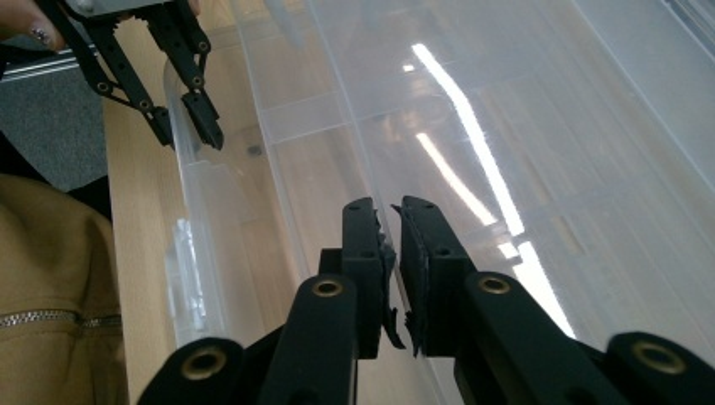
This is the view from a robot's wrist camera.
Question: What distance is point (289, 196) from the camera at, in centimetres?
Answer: 31.6 cm

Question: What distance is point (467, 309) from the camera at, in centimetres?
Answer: 6.8 cm

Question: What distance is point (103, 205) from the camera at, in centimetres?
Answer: 37.4 cm

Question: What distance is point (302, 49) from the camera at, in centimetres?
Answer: 37.7 cm

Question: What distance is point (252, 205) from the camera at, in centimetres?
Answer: 31.5 cm

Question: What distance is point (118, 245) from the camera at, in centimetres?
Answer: 29.9 cm

